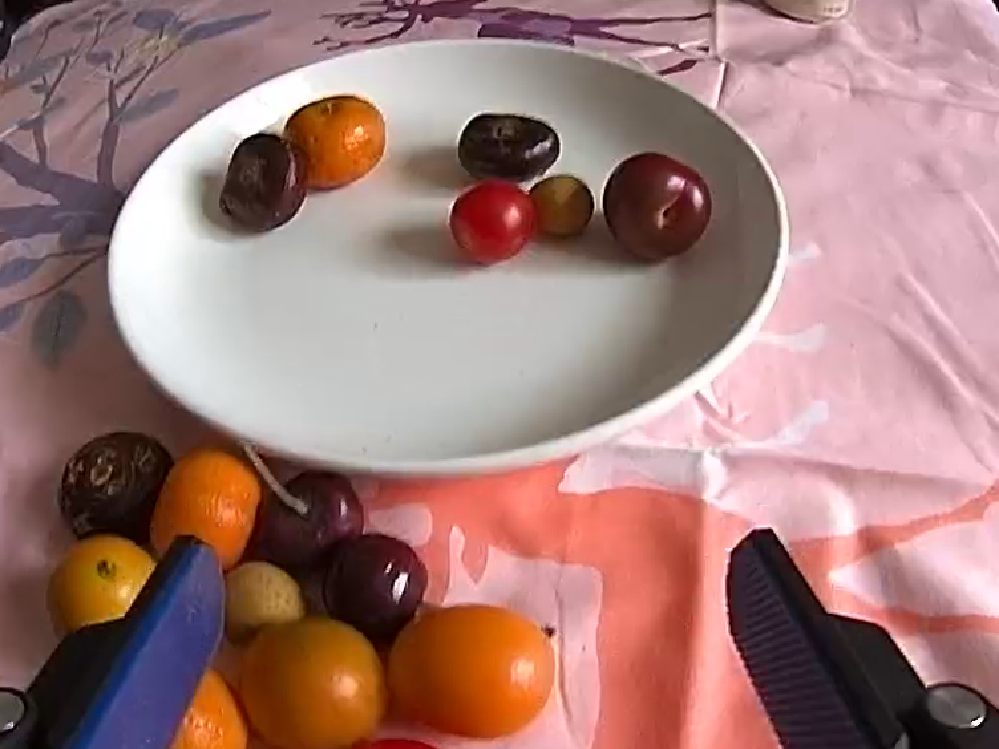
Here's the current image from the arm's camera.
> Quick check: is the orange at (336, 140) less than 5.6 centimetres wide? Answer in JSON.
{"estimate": true}
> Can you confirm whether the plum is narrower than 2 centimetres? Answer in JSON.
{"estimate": false}
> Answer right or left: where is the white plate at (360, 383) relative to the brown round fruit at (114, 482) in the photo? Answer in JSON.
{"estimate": "right"}
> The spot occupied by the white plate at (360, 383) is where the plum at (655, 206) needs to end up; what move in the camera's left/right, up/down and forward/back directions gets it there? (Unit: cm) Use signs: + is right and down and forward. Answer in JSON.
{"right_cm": -10.3, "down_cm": 6.2, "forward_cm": -1.4}
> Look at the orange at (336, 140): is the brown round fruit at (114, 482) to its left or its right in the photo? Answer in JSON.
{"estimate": "left"}
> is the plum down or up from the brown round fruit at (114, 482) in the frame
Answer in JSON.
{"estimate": "up"}
